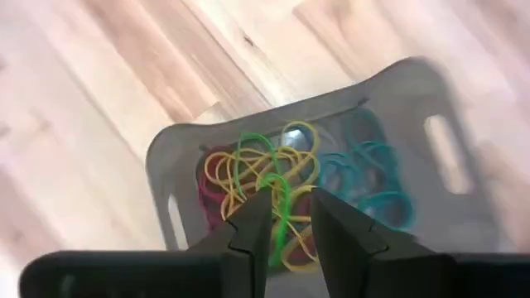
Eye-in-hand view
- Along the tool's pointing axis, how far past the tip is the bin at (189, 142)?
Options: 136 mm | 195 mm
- 136 mm
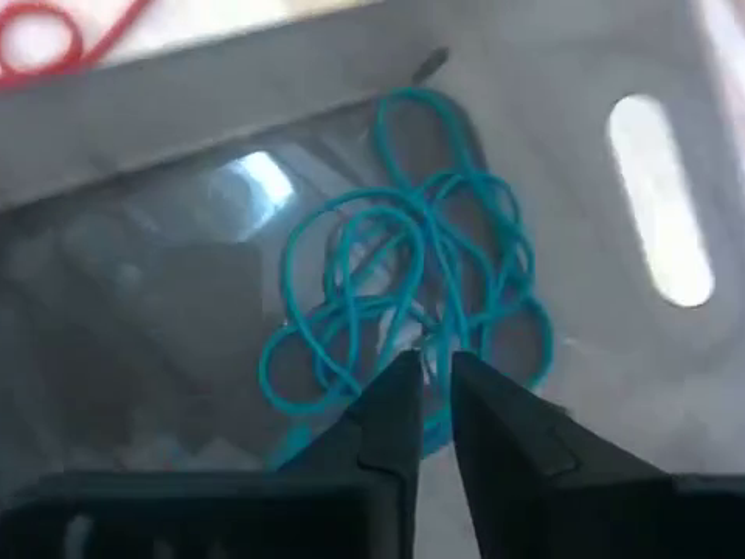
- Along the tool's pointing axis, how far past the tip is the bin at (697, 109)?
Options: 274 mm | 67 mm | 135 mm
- 135 mm
